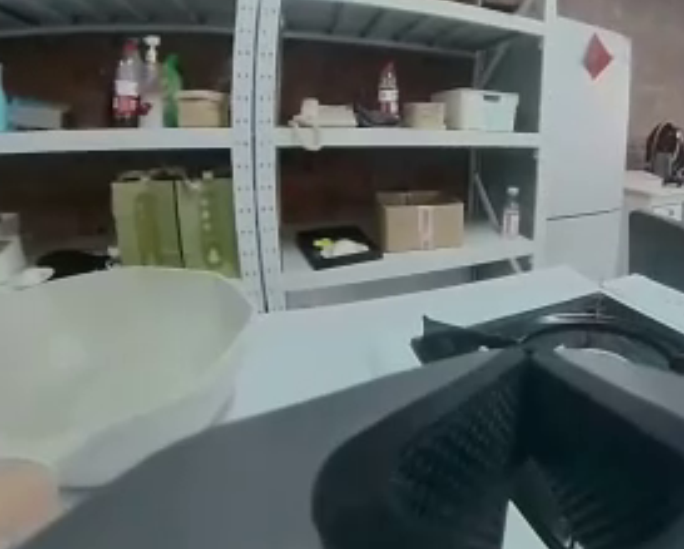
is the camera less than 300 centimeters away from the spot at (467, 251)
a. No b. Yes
b

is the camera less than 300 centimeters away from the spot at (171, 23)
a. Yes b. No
a

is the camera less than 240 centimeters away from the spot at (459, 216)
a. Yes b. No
a

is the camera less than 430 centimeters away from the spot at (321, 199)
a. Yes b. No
a

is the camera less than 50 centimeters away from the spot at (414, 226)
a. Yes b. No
b

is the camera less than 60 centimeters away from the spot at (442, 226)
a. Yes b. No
b

